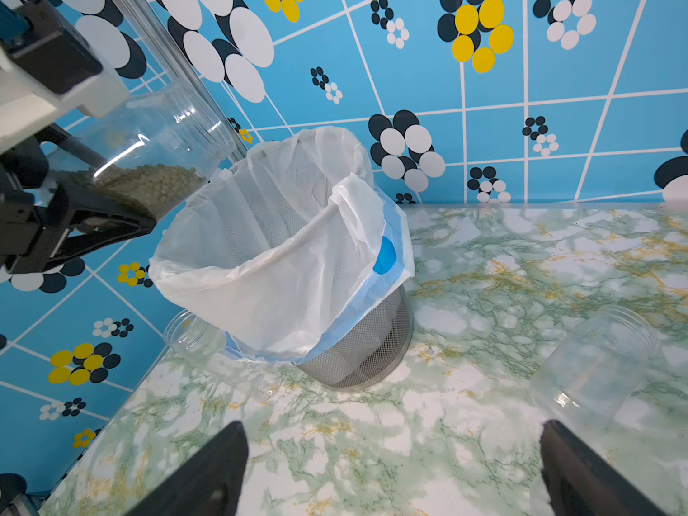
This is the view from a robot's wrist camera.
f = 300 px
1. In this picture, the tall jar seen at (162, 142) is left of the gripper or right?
left
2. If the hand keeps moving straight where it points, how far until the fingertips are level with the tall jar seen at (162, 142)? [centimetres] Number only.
18.4
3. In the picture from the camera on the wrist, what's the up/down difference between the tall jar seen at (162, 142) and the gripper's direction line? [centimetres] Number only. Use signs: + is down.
-6.3
